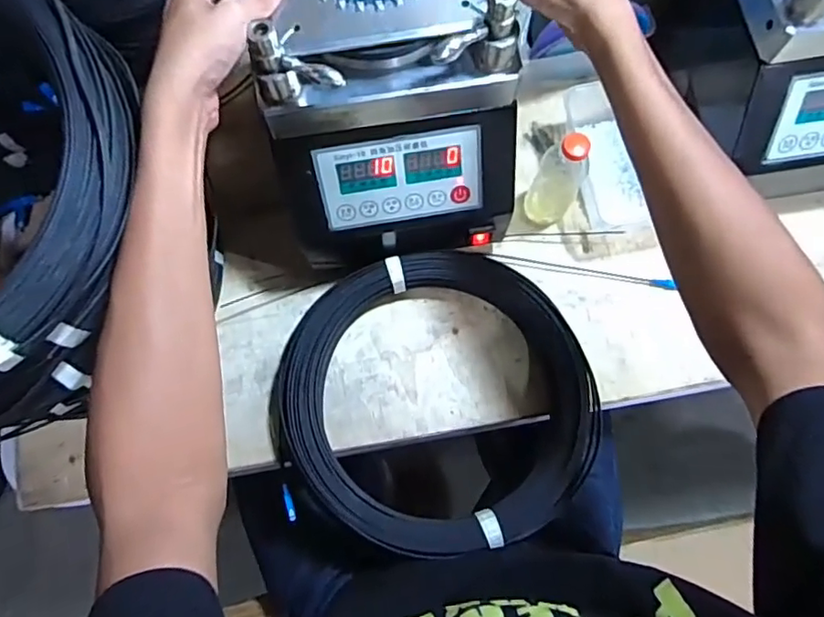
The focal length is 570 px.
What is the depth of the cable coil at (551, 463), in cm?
60.4
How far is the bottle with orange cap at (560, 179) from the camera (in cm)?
61.6
